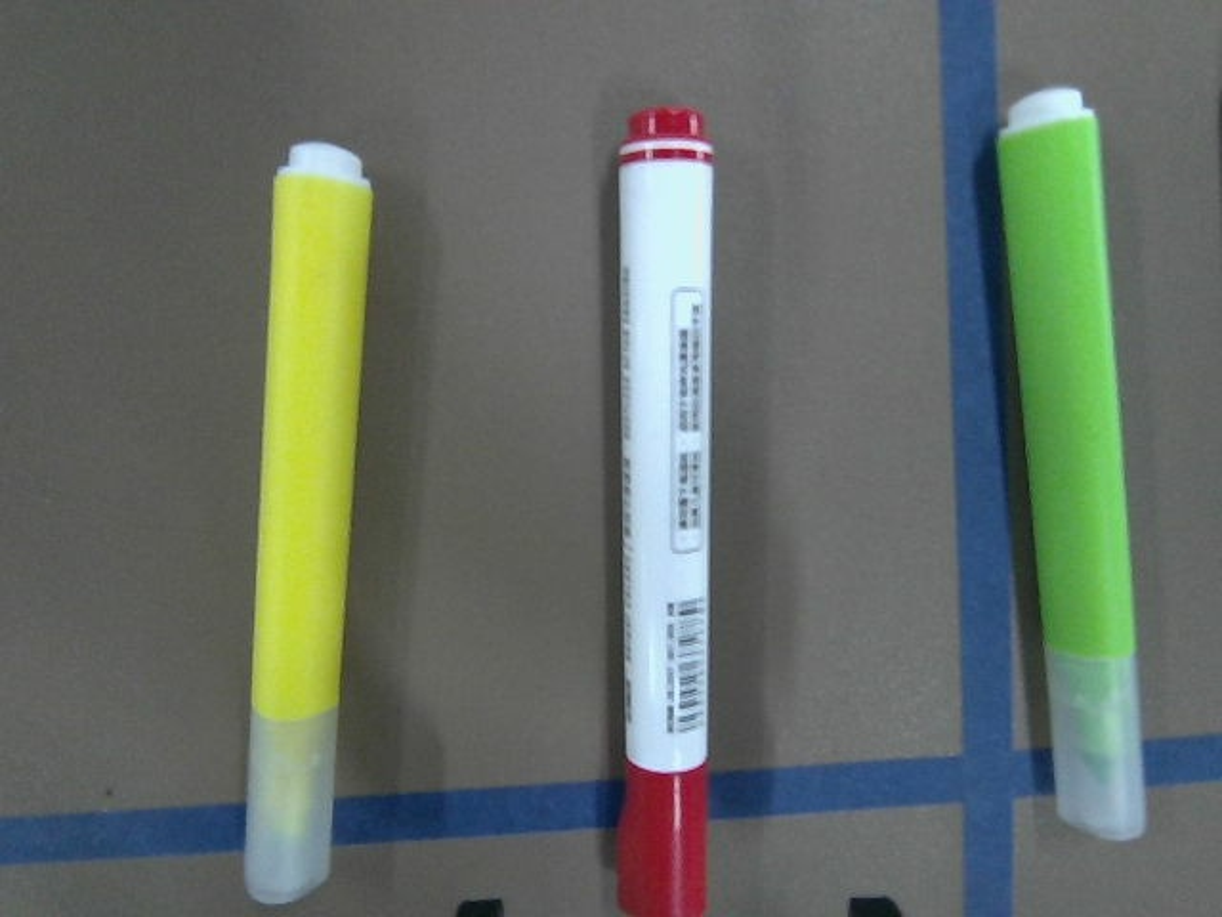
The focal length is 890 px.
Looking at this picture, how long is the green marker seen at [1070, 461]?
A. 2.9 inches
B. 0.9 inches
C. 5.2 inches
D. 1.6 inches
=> C
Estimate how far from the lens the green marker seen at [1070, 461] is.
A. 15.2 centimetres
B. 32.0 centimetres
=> A
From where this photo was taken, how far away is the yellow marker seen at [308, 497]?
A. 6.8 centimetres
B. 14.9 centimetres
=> B
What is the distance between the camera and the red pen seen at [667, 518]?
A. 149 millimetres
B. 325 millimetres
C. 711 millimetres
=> A
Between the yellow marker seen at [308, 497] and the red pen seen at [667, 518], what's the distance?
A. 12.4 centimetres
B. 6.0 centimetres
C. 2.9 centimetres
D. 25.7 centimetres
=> B
